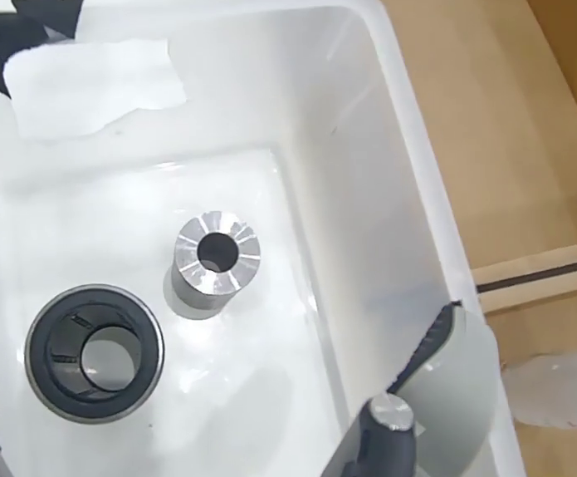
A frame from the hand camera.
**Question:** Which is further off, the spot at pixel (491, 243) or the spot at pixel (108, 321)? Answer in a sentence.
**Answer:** I'd go with the spot at pixel (491, 243).

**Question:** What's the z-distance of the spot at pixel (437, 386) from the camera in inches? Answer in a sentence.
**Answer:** It's about 3.6 inches away.

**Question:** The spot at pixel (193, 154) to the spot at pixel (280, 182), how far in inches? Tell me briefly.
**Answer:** Straight line: 2.2 inches.

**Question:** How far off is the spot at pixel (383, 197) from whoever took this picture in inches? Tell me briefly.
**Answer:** 6.7 inches.

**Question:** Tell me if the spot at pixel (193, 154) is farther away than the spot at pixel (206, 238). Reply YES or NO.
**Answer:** YES

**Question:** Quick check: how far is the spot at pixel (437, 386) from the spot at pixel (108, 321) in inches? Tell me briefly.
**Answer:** roughly 4.7 inches

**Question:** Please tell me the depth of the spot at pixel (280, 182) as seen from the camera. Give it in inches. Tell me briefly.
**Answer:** 9.8 inches from the camera.

